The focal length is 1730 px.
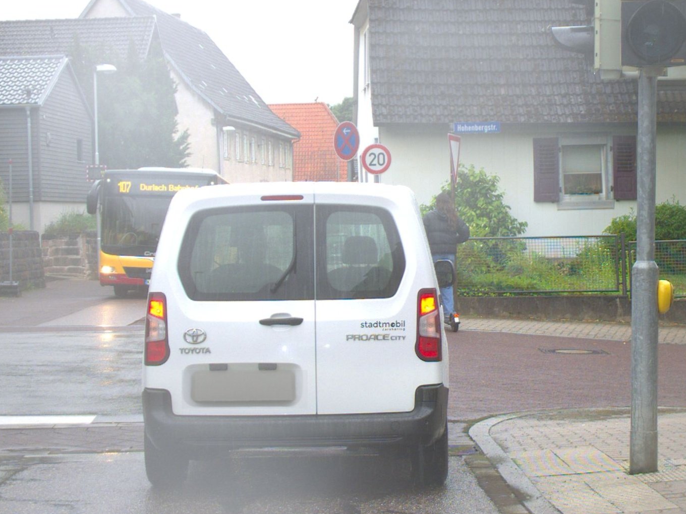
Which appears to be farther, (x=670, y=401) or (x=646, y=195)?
(x=646, y=195)

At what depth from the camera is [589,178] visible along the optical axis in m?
34.7

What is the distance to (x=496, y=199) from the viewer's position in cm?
3310

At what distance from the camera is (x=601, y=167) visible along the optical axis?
34437 millimetres

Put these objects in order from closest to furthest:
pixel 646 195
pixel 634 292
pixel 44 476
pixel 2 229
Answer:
1. pixel 44 476
2. pixel 634 292
3. pixel 646 195
4. pixel 2 229

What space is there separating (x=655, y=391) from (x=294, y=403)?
7.89 metres

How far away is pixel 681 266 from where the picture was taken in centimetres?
3129

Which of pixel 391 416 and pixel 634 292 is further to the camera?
pixel 634 292

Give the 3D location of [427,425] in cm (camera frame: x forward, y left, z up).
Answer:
(959, -47, -93)

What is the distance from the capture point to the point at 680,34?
3451cm

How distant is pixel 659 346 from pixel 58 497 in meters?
12.9

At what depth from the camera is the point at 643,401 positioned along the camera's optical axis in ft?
51.7

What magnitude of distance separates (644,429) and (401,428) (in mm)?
3948

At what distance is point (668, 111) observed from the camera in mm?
33924

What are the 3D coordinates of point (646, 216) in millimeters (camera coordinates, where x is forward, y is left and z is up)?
(34153, -6014, 786)

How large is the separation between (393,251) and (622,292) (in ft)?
49.5

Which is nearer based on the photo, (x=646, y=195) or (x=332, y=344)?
(x=332, y=344)

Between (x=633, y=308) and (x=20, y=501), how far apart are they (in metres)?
15.4

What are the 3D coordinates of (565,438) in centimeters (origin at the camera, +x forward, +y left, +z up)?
(1251, -161, -131)

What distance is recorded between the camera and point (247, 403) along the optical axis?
381 inches

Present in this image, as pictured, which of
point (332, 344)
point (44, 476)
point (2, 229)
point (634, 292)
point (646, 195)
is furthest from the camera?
point (2, 229)

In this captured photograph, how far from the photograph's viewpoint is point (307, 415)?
31.5 ft

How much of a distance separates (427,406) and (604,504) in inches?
43.8
